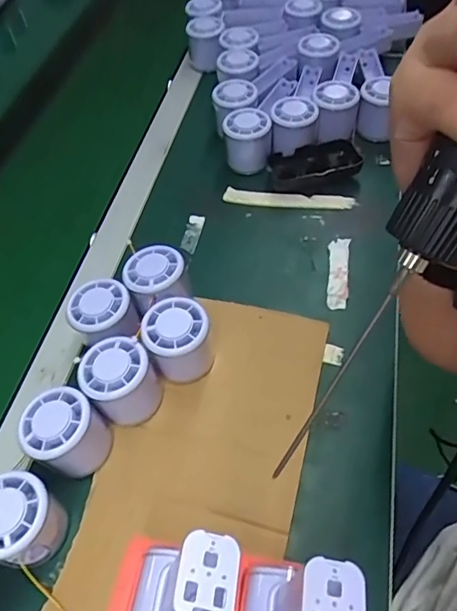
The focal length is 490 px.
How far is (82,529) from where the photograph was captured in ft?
1.256

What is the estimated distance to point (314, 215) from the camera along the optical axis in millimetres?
557

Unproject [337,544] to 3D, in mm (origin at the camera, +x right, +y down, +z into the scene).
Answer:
(82, 180, 374)

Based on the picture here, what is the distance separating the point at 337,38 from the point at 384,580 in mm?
607

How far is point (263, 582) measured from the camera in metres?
0.301

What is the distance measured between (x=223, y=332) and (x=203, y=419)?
0.087m

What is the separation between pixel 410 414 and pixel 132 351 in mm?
286

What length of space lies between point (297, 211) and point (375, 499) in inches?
12.38

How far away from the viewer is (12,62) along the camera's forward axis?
890 millimetres

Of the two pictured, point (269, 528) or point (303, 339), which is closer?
point (269, 528)

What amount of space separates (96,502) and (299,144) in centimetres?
43.9

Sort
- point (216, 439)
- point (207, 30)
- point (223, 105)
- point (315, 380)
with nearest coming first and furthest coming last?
point (216, 439)
point (315, 380)
point (223, 105)
point (207, 30)

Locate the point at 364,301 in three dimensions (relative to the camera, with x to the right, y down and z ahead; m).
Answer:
(0.134, -0.004, 0.488)

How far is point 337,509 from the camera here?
15.30 inches

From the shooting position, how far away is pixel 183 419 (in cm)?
42.3

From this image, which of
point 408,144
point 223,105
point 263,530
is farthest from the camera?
point 223,105

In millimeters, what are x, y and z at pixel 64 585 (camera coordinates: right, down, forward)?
(-120, 204, 360)

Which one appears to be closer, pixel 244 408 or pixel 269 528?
pixel 269 528

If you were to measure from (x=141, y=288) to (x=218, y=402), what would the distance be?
0.122m

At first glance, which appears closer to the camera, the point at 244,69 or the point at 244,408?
the point at 244,408

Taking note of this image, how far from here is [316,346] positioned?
1.524ft

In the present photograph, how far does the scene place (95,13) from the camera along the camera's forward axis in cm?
124.9

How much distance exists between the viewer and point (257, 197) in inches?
22.76
